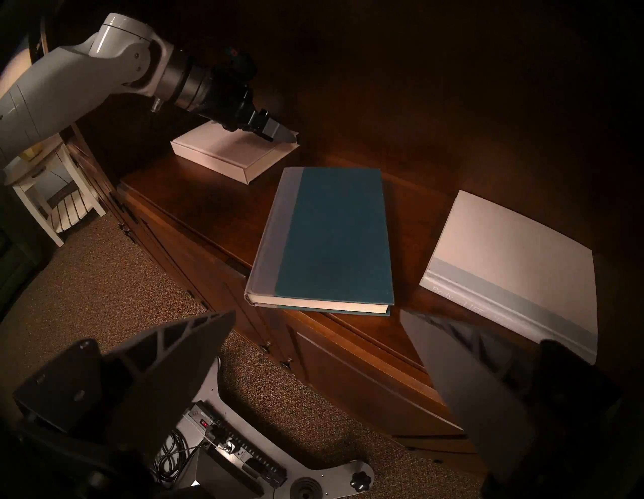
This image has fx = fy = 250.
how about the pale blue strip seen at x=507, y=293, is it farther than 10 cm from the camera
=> Yes.
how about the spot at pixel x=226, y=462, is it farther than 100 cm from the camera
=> No.
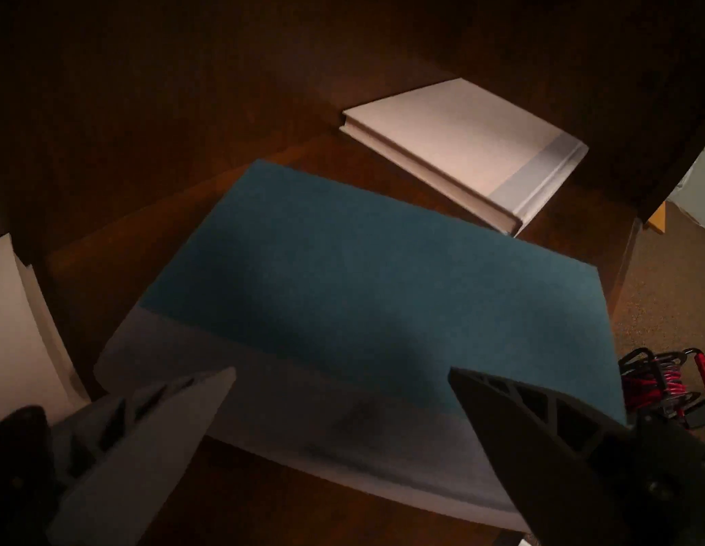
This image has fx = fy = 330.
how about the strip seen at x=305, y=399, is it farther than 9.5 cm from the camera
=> Yes.
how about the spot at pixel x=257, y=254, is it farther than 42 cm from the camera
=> No.
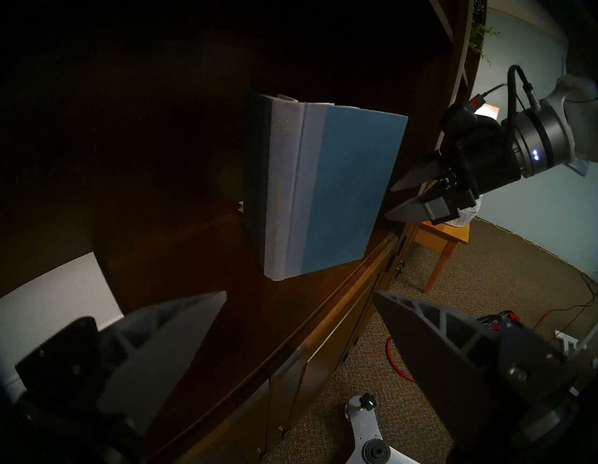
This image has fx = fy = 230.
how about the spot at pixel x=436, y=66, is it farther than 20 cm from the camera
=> Yes.
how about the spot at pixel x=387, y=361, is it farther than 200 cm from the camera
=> No.
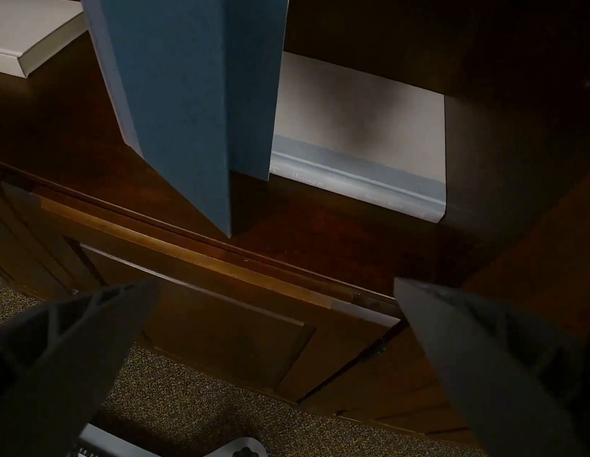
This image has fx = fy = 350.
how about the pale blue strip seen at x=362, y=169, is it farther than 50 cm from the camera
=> No.
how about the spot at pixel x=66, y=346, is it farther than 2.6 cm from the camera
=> Yes.
